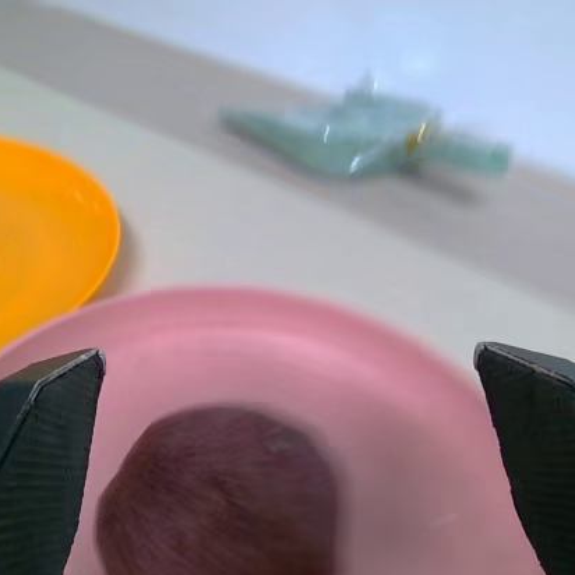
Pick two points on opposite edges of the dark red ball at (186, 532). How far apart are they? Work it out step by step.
Real span ≈ 6.3 cm
Edges: (96, 532), (337, 532)
Apparent span = 337 - 96 = 241 px
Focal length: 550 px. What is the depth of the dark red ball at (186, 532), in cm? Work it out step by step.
Distance from the camera = focal length * real span / apparent span = 550 * 6.3 / 241 = 14.4 cm
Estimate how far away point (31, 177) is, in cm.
31.0
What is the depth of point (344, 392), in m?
0.209
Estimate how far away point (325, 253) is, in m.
0.302
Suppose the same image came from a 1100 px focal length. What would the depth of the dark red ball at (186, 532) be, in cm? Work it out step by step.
Distance from the camera = focal length * real span / apparent span = 1100 * 6.3 / 241 = 28.8 cm
